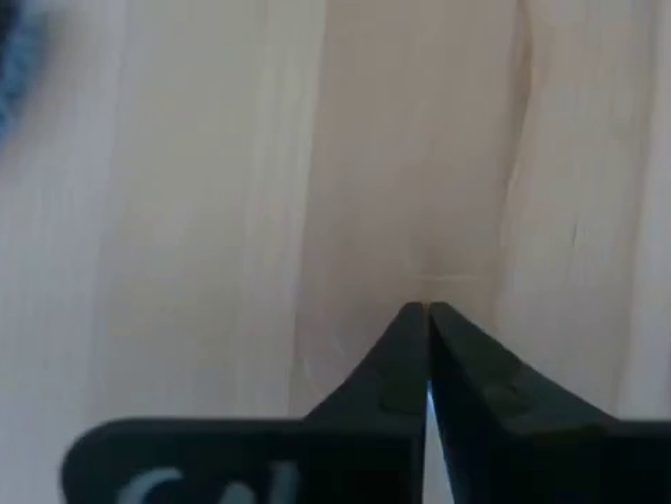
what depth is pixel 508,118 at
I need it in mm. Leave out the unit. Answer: 100
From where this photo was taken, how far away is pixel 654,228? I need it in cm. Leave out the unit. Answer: 10.0
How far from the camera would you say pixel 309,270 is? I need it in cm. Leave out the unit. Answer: 10.0
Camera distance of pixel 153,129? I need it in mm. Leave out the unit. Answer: 101
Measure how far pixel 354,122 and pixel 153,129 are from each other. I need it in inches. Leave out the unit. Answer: 1.7
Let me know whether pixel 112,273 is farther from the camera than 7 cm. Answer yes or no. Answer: yes
